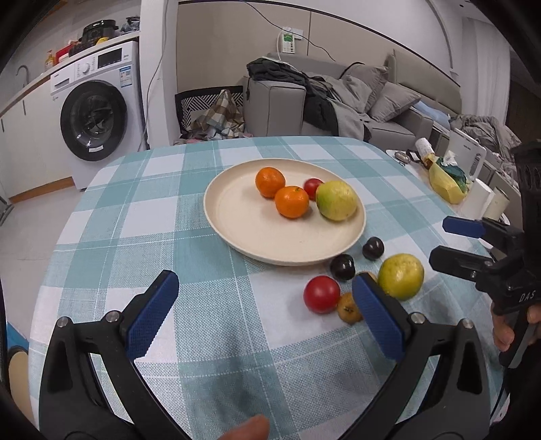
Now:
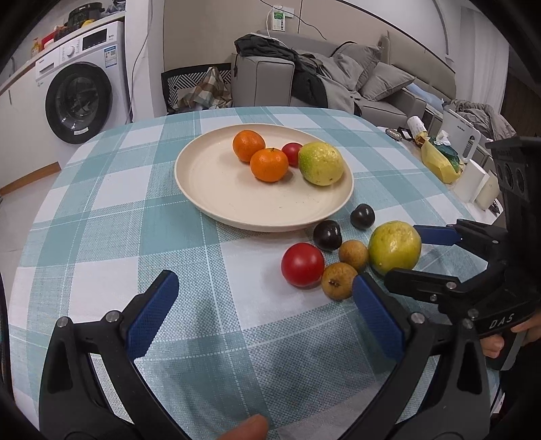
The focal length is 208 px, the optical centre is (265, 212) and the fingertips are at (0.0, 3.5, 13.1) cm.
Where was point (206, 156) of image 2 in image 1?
[230, 191]
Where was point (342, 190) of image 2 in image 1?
[356, 224]
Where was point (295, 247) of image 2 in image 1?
[315, 279]
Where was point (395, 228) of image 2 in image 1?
[401, 261]
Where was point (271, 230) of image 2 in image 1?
[293, 264]
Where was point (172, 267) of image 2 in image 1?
[205, 296]
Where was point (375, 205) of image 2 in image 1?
[385, 236]
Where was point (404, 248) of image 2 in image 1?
[408, 278]
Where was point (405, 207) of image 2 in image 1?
[412, 236]
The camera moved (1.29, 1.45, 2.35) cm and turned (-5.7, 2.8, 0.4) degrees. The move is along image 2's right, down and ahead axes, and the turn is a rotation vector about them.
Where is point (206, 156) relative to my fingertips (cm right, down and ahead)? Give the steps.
Match in image 1: (230, 191)
Lens distortion: too large to triangulate
Depth by eye ~ 24.9 cm
Right of the camera ~ -7.5 cm
Down from the camera ~ -7.1 cm
Offset = (right, down, depth) - fingertips = (-7.5, -7.1, 24.9) - (0.0, 3.5, 13.1) = (-7.5, -10.6, 11.8) cm
If I closed now, would that point be between the fingertips? no
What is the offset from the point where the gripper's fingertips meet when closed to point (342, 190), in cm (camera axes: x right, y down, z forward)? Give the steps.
Match in image 1: (356, 224)
Lens distortion: too large to triangulate
Depth by eye ~ 21.6 cm
Right of the camera ~ 8.4 cm
Down from the camera ~ -2.3 cm
Offset = (right, down, depth) - fingertips = (8.4, -2.3, 21.6) - (0.0, 3.5, 13.1) = (8.4, -5.8, 8.5) cm
If I closed now, would that point be between the fingertips? no
